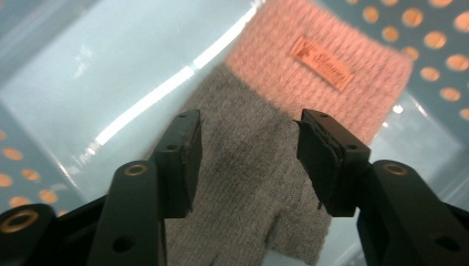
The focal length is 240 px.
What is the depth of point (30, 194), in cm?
12.1
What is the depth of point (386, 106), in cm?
14.6
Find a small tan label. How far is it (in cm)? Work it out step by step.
Location: (308, 52)
Edge pixels: (295, 42), (349, 82)
Size in pixels = √((349 − 295)² + (82 − 42)²) = 67 px
Physical size ≈ 4.1 cm
Distance = focal length × physical size ÷ size in pixels = 240 × 4.1 ÷ 67 = 14.7 cm
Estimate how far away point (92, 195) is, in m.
0.15
